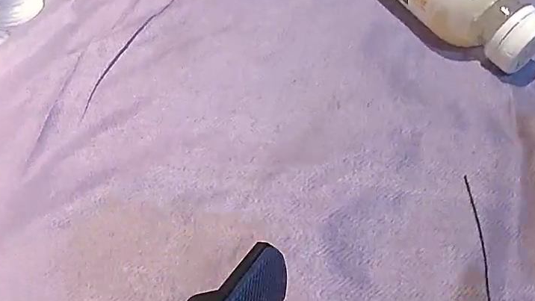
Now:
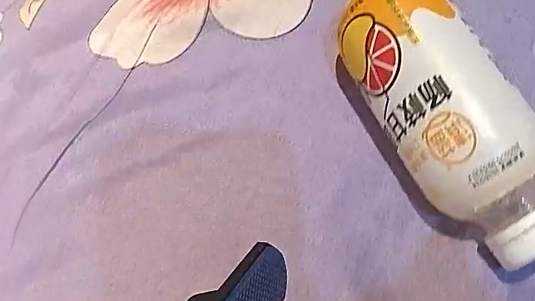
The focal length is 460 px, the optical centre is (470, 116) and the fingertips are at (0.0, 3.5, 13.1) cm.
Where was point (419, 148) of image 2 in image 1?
out of view
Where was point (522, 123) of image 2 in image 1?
out of view
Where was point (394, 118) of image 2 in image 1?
out of view
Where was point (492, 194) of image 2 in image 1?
[484, 3]
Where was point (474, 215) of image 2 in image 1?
[474, 27]
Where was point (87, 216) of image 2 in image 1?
[165, 69]
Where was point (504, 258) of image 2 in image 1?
[502, 57]
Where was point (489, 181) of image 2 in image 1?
out of view
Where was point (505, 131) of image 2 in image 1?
out of view
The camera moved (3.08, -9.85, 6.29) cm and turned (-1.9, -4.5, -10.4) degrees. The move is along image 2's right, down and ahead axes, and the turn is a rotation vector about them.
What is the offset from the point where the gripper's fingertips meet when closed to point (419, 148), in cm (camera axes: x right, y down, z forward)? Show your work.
Same point in image 1: out of view, so can't triangulate
Depth by eye ≈ 19.0 cm
Right of the camera = (x − centre x) × depth ÷ focal length = (419 − 470) × 19.0 ÷ 460 = -2.1 cm
Down from the camera = (y − centre y) × depth ÷ focal length = (148 − 116) × 19.0 ÷ 460 = 1.3 cm
Offset = (right, down, depth) − fingertips = (-2.1, 1.3, 19.0) − (0.0, 3.5, 13.1) = (-2.1, -2.2, 5.9) cm
Is that point where the fingertips would close? no
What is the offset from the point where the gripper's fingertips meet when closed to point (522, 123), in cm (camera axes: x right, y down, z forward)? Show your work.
Same point in image 1: out of view, so can't triangulate
Depth by eye ≈ 19.1 cm
Right of the camera = (x − centre x) × depth ÷ focal length = (522 − 470) × 19.1 ÷ 460 = 2.2 cm
Down from the camera = (y − centre y) × depth ÷ focal length = (123 − 116) × 19.1 ÷ 460 = 0.3 cm
Offset = (right, down, depth) − fingertips = (2.2, 0.3, 19.1) − (0.0, 3.5, 13.1) = (2.2, -3.2, 6.0) cm
Is that point where the fingertips would close? no
